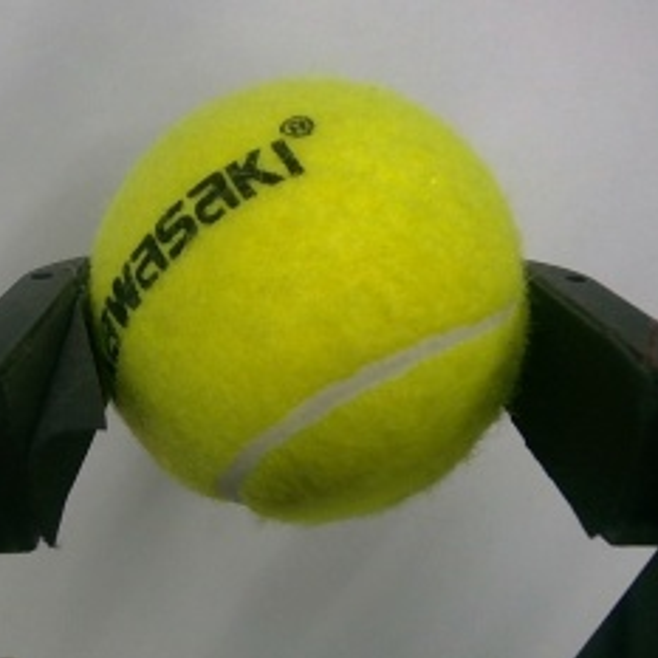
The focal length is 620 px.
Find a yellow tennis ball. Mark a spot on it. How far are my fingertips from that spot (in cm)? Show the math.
Where the fingertips would meet: at (298, 312), depth: about 10.8 cm
Yellow tennis ball: at (306, 280), depth: about 6.4 cm
Forward = object depth - fingertip depth = 6.4 - 10.8 = -4.4 cm
Right of the fingertips: about -0.1 cm
Down from the fingertips: about -0.1 cm
Distance = sqrt(forward^2 + right^2 + down^2) = sqrt((-4.4)^2 + (-0.1)^2 + (-0.1)^2) = 4.4 cm
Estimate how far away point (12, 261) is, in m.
0.159
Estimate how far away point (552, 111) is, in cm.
17.1
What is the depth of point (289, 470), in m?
0.072
